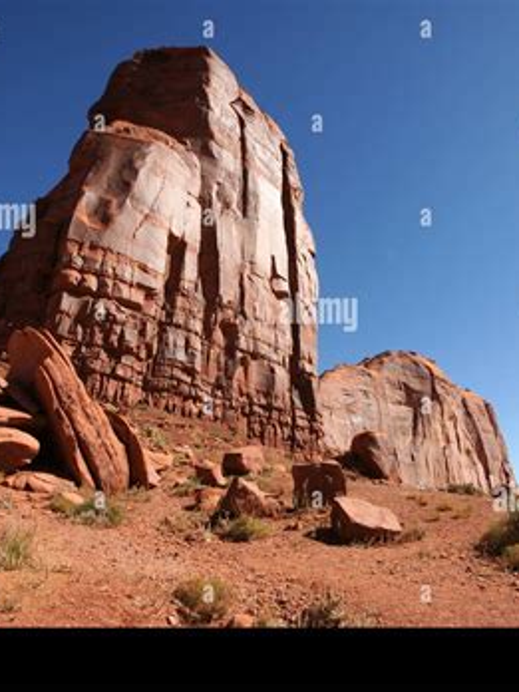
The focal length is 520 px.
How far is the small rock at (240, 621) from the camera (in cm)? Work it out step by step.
Edge pixels: (226, 622), (257, 622)
Real size ≈ 37.3 cm
Size in the image = 257 − 226 = 31 px
Distance from the camera = focal length × real size ÷ size in the image = 520 × 37.3 ÷ 31 = 625.7 cm
